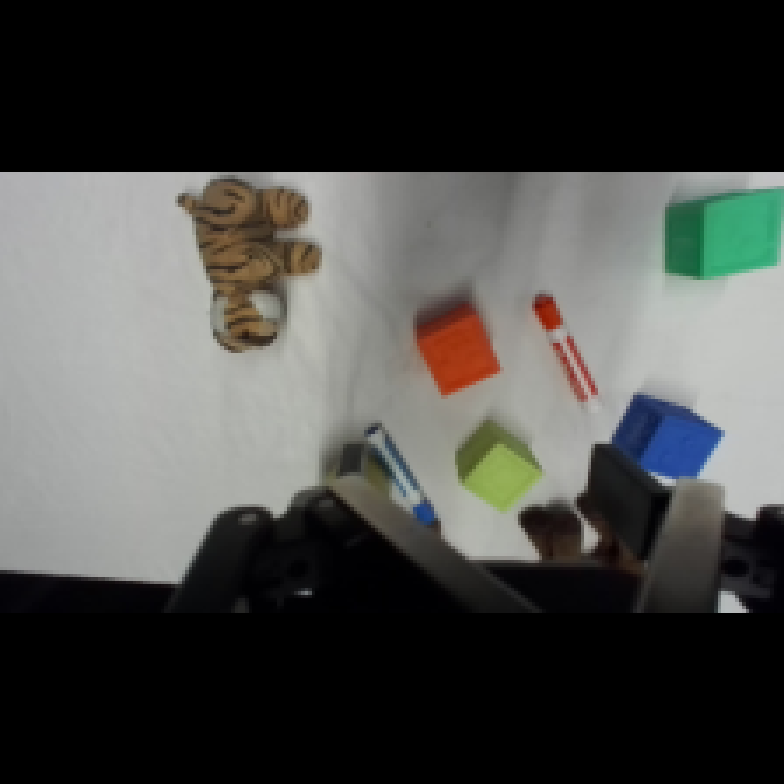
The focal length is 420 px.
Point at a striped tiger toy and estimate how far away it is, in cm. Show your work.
Position in the image: (239, 222)
Edge pixels: (209, 272), (307, 245)
Apparent size = √((307 - 209)² + (272 - 245)²) = 102 px
Real size ≈ 8.3 cm
Depth = focal length × real size / apparent size = 420 × 8.3 / 102 = 34.2 cm
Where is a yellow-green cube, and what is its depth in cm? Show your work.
Position in the image: (495, 467)
Edge pixels: (469, 440), (524, 494)
Apparent size = √((524 - 469)² + (494 - 440)²) = 77 px
Real size ≈ 7.2 cm
Depth = focal length × real size / apparent size = 420 × 7.2 / 77 = 39.3 cm
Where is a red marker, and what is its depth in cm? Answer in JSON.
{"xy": [572, 362], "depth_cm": 39.2}
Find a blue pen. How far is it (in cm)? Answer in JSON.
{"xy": [376, 435], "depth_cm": 42.9}
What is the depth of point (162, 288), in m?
0.396
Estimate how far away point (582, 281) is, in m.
0.380
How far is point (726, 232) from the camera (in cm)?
31.5
